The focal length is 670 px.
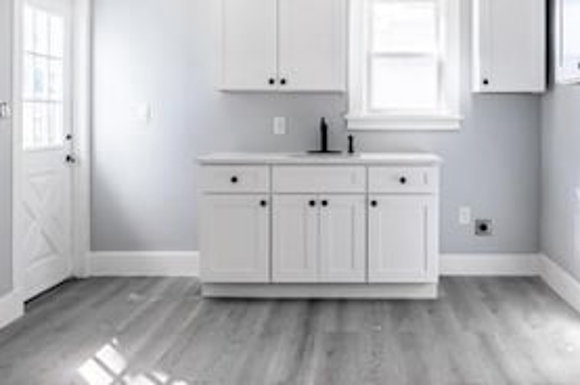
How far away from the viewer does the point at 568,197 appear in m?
4.00

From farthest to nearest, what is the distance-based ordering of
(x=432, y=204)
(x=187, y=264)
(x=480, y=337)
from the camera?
(x=187, y=264) > (x=432, y=204) > (x=480, y=337)

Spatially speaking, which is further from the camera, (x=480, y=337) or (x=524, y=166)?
(x=524, y=166)

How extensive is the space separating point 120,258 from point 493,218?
2.69 meters

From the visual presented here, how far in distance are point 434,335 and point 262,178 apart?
1.41 m

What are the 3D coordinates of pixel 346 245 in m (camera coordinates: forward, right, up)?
(4.18, 0.36, -0.32)

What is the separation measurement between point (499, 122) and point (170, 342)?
2.64 meters

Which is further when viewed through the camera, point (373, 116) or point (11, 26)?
point (373, 116)

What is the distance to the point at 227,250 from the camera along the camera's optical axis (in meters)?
4.27

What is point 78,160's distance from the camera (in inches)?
193

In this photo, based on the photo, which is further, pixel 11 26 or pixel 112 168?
pixel 112 168

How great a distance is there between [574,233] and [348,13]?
2104 mm

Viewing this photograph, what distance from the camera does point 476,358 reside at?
322 cm

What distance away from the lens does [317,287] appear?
14.1 feet

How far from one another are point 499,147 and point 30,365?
3.17m

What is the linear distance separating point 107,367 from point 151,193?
1853 mm

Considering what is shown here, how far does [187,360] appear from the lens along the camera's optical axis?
335 centimetres

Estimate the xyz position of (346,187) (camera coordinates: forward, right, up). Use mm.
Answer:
(4157, 363, 42)

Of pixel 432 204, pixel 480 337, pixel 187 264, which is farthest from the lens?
pixel 187 264

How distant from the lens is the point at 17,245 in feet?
13.5

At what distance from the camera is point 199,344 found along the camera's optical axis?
3578mm

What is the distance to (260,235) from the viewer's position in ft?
13.9

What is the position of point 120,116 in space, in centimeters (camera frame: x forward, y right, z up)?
(492, -120, 57)
